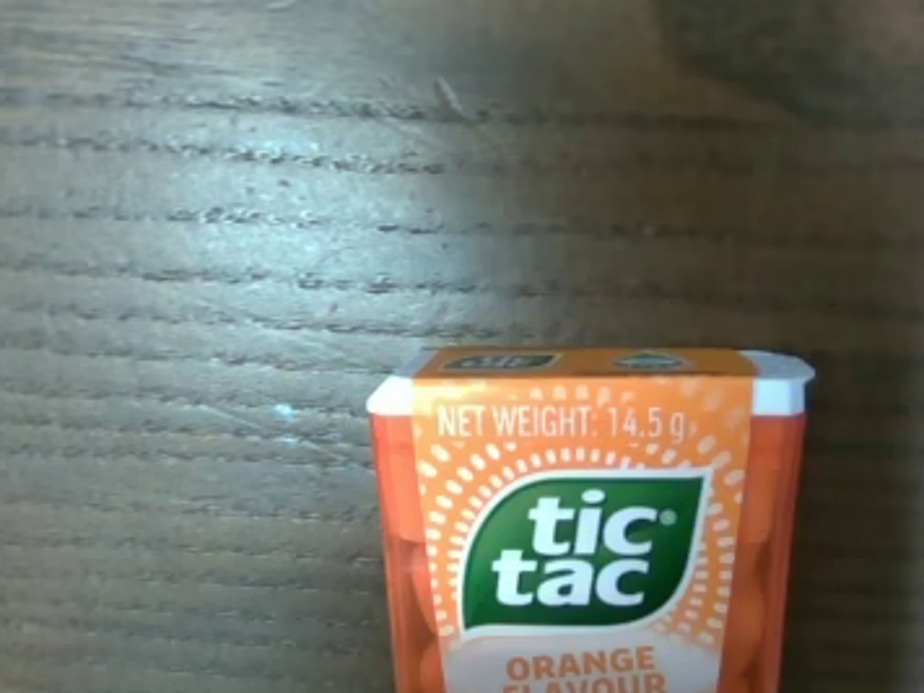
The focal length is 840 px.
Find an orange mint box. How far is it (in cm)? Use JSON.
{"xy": [590, 465], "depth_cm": 6.7}
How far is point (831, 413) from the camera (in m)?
0.09
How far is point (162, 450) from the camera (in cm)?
8.4
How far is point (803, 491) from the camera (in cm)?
8.7
